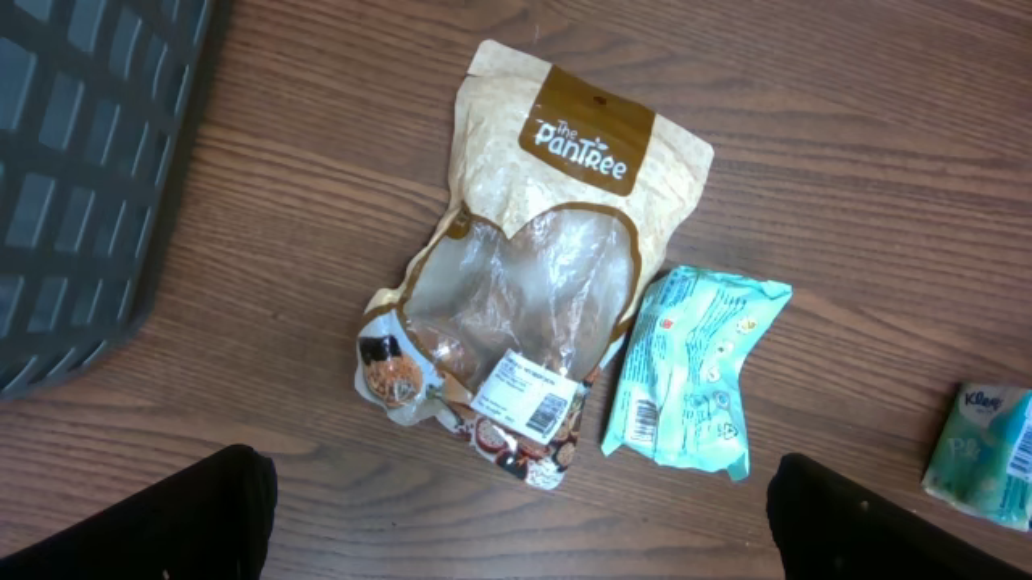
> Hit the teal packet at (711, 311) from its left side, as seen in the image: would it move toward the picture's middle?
No.
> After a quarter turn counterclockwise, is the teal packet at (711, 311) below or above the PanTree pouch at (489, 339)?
Above.
